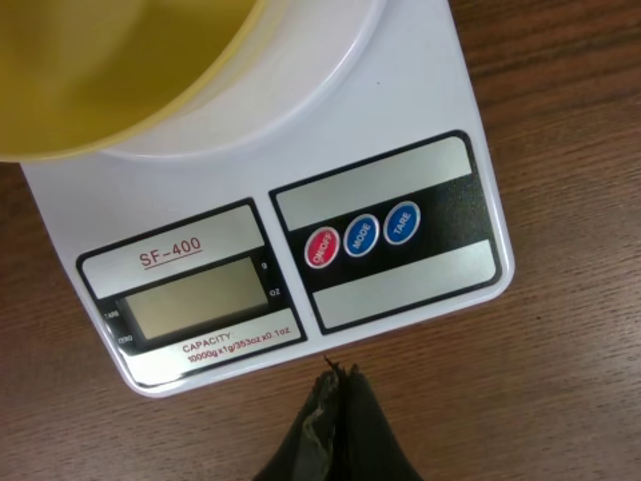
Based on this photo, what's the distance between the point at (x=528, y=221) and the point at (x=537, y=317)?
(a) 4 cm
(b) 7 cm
(a) 4 cm
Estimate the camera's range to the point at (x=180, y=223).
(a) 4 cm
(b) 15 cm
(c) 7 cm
(b) 15 cm
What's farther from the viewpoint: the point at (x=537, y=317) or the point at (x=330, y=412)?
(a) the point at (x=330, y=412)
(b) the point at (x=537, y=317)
(b) the point at (x=537, y=317)
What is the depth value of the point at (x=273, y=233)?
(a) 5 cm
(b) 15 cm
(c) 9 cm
(b) 15 cm
